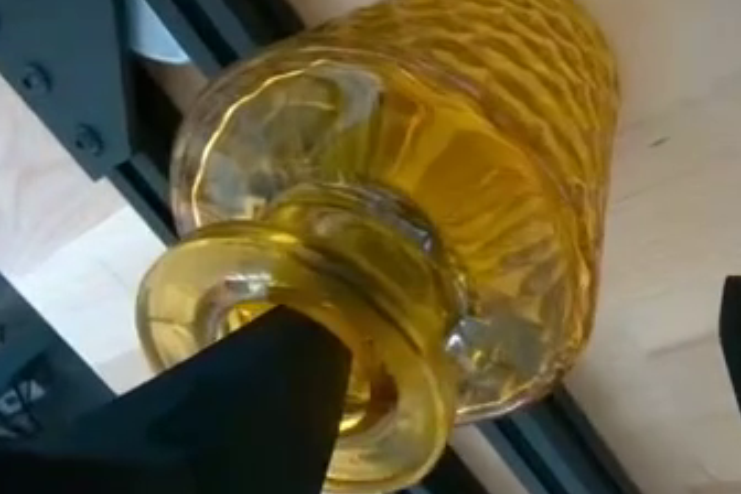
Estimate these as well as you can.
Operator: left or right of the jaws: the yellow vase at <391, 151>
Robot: left
